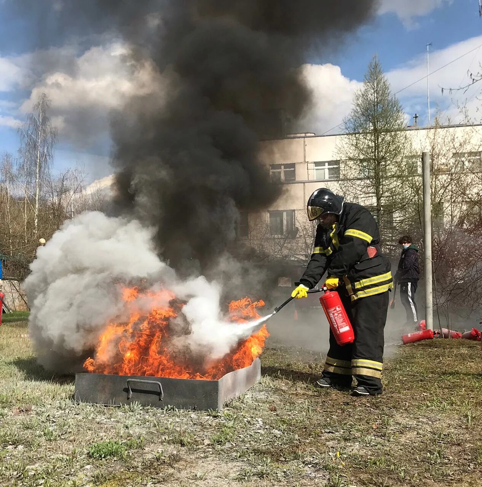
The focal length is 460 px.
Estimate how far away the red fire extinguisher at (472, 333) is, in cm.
853.9
